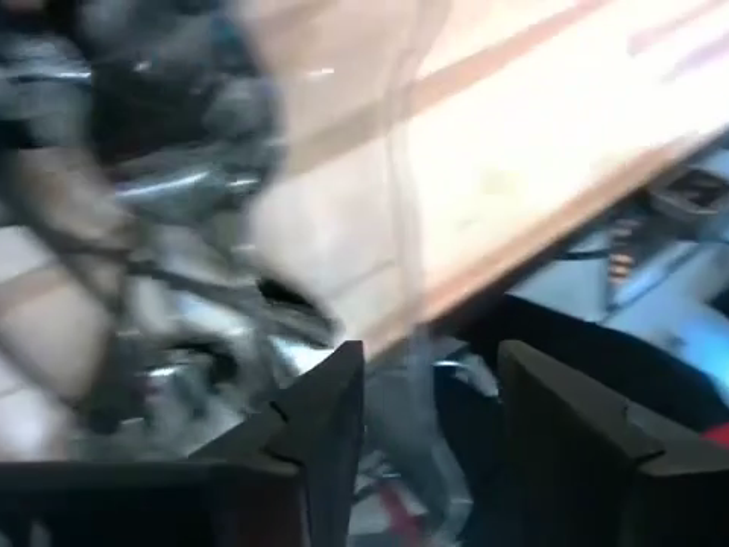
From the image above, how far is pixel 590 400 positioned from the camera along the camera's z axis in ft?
0.24

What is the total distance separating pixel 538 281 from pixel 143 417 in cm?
25.6

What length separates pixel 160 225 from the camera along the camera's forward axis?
19.6cm

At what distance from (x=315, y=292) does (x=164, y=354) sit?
7.8 centimetres

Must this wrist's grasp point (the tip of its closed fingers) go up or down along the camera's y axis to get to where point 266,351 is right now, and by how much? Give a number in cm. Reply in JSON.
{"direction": "down", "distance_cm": 2.2}

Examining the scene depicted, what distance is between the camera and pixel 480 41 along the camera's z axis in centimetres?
23.0

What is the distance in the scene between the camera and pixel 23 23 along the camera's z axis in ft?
0.49

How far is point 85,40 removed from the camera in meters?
0.16

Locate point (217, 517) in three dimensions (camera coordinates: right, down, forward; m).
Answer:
(-0.011, 0.018, 0.036)

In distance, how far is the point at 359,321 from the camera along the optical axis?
0.935 feet

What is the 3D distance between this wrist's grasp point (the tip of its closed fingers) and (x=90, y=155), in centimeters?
14.0

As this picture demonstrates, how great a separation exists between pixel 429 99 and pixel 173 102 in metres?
0.12

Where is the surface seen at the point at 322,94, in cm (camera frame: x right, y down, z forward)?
(-1.7, -7.5, 20.9)

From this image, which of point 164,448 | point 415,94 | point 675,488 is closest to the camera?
point 675,488

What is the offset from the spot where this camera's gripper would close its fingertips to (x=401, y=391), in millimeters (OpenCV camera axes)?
(9, 55, 206)

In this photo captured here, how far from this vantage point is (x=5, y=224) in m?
0.17

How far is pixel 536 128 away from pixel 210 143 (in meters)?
0.18

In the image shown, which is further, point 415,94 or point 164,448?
point 164,448

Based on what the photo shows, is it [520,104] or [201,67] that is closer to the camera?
[201,67]

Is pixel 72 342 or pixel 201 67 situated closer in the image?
pixel 201 67

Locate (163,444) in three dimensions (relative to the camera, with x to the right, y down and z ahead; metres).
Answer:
(-0.100, 0.085, 0.249)

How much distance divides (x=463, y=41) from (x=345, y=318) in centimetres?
15.4

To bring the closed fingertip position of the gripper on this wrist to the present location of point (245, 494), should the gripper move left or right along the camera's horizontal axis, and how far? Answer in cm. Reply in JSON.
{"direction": "left", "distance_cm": 2.5}

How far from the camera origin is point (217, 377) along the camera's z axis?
0.25 metres

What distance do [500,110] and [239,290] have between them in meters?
0.16

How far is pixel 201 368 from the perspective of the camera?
0.24m

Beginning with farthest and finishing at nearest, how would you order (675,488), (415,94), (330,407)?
(415,94)
(330,407)
(675,488)
